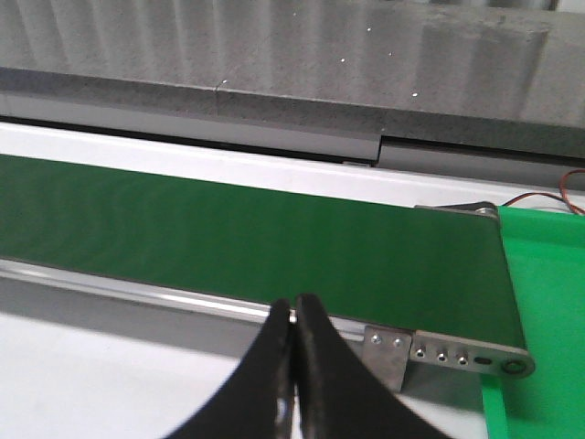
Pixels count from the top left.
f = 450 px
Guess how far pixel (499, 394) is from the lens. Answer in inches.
12.6 in

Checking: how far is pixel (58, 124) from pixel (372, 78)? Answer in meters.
0.475 m

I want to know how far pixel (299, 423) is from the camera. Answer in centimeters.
9.5 cm

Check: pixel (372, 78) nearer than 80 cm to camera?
yes

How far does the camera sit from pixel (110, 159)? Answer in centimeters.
63.3 cm

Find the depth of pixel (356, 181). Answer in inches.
23.6 in

